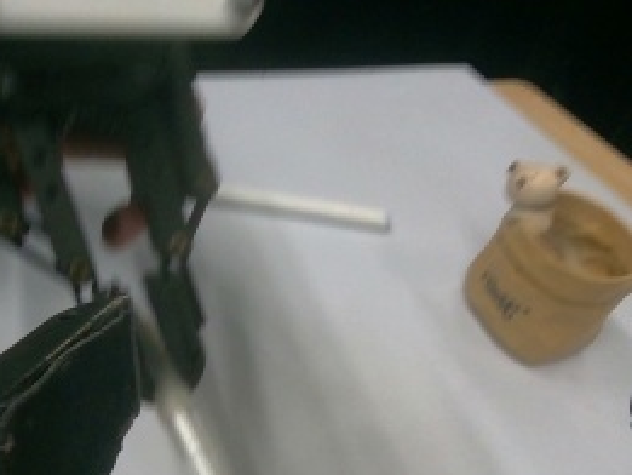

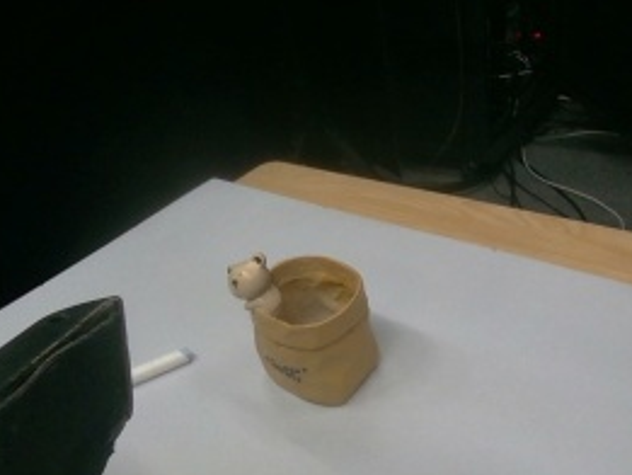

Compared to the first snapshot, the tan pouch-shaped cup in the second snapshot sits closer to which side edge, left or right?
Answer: left
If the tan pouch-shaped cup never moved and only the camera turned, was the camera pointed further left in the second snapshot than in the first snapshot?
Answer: no
